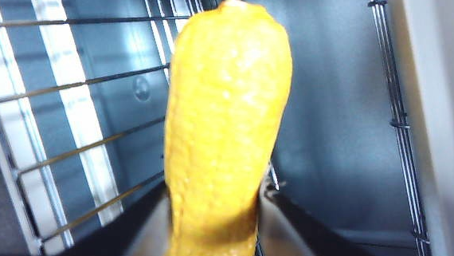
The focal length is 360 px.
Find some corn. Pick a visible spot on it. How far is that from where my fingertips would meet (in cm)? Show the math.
Where the fingertips would meet: at (215, 189), depth ≈ 13.4 cm
Corn: at (231, 65), depth ≈ 9.6 cm
Ahead = object depth - fingertip depth = 9.6 - 13.4 = -3.8 cm
Right of the fingertips ≈ 0.4 cm
Down from the fingertips ≈ -4.0 cm
Total distance = sqrt(ahead^2 + right^2 + down^2) = sqrt((-3.8)^2 + 0.4^2 + (-4.0)^2) = 5.5 cm
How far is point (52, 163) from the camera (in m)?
0.197
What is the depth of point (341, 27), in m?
0.286
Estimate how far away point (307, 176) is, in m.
0.329
